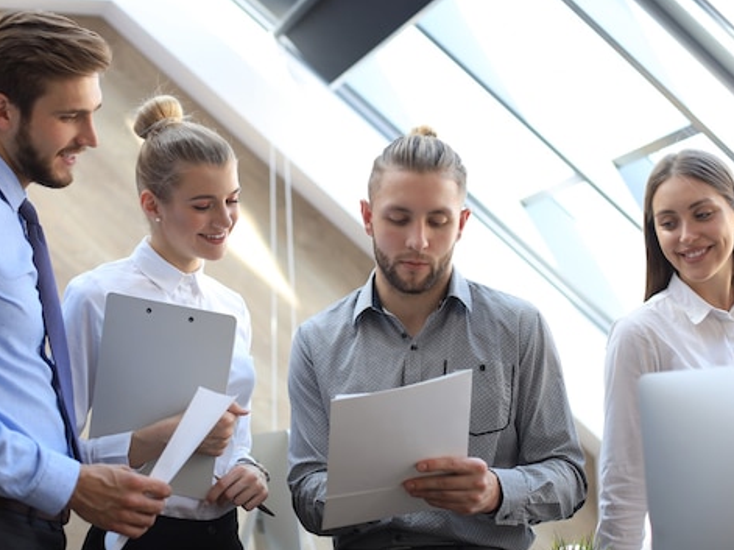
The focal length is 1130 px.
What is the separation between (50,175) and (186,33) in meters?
2.76

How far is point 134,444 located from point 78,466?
264 millimetres

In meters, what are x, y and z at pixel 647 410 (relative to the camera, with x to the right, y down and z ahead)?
(0.40, 0.19, 1.61)

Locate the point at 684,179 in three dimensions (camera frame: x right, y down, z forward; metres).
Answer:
(0.75, -0.22, 2.67)

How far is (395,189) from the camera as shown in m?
2.26

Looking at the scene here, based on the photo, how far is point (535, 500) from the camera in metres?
2.08

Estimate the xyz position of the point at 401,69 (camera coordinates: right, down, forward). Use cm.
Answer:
(14, -85, 466)

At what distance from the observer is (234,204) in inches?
99.6

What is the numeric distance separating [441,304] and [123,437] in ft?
2.24

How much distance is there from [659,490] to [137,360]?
3.16 ft

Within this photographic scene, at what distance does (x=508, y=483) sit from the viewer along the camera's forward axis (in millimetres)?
2056

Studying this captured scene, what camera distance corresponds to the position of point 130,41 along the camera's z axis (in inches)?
186

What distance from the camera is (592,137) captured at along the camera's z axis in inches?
162

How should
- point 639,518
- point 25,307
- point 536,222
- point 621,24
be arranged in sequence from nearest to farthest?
point 25,307 < point 639,518 < point 621,24 < point 536,222

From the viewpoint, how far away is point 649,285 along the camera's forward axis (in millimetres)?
2799

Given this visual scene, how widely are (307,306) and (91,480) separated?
10.2 feet

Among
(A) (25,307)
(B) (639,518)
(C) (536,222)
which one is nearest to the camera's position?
(A) (25,307)

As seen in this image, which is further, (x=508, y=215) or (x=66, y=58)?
(x=508, y=215)

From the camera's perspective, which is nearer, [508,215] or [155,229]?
[155,229]

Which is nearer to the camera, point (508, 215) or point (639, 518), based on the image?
point (639, 518)

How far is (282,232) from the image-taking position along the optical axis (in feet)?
16.0

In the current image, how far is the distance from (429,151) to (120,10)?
2.62 m

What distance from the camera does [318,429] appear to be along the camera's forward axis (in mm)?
2308
